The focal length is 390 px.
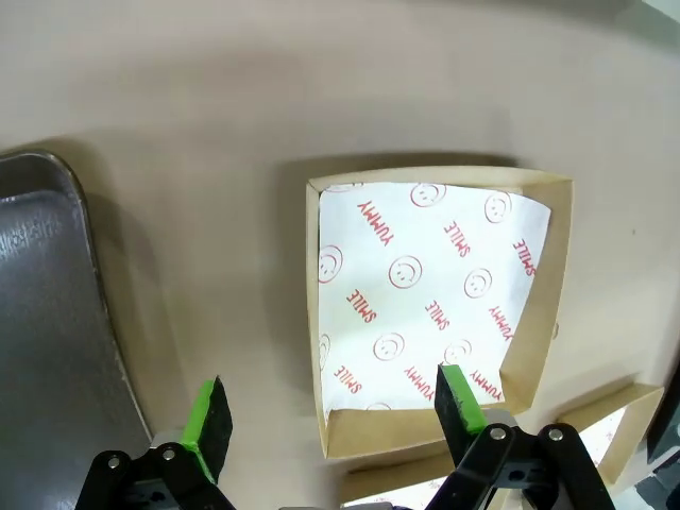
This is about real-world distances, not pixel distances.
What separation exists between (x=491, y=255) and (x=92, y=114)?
0.215m

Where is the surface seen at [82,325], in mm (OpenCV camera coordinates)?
(-133, 34, 167)

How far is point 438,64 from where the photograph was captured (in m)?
0.165

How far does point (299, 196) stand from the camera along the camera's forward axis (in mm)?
173

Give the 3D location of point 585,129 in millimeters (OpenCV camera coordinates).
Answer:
(149, -79, 190)

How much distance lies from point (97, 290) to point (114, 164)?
0.062m

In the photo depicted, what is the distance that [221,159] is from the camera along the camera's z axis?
0.532 feet

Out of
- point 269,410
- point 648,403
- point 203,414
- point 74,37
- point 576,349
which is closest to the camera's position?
point 203,414

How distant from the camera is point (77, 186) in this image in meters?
0.127

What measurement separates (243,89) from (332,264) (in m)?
0.091

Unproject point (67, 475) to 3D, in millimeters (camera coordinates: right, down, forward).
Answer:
(-194, 153, 193)

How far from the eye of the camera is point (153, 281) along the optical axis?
0.172 m

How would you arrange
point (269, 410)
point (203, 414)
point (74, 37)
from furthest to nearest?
point (269, 410) → point (74, 37) → point (203, 414)

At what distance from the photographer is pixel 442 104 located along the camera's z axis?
6.77 inches

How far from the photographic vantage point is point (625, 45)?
178 millimetres

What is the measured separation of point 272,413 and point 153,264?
10.7 cm

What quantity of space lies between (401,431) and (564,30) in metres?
0.254

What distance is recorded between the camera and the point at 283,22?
148 millimetres

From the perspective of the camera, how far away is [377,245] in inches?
7.37

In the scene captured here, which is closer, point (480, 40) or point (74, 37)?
point (74, 37)

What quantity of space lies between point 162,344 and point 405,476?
0.575 ft

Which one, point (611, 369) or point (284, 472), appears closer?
point (284, 472)

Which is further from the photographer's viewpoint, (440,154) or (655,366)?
(655,366)
